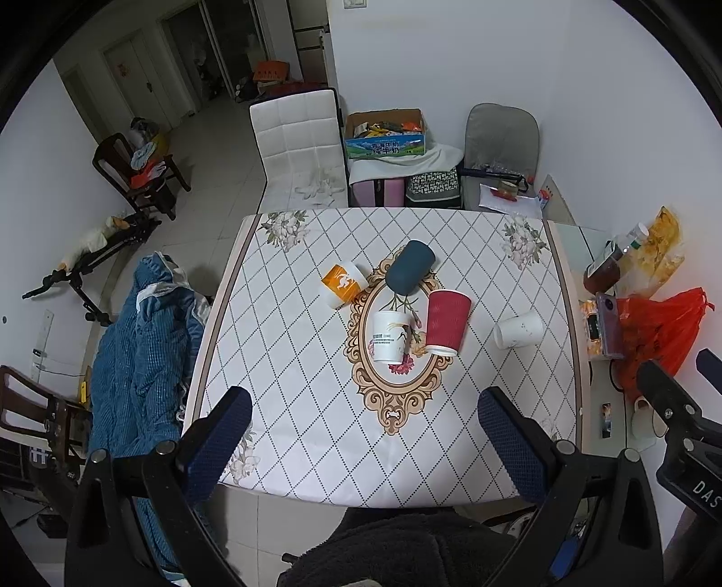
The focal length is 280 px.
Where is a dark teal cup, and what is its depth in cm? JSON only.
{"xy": [409, 265], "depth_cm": 58.5}
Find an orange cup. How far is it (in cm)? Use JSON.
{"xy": [344, 281], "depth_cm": 56.5}
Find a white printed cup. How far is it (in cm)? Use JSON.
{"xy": [391, 336], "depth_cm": 51.5}
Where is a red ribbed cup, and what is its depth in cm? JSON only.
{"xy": [446, 321], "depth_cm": 51.9}
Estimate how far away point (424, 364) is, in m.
0.547
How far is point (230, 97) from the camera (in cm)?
306.7
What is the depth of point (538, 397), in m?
0.490
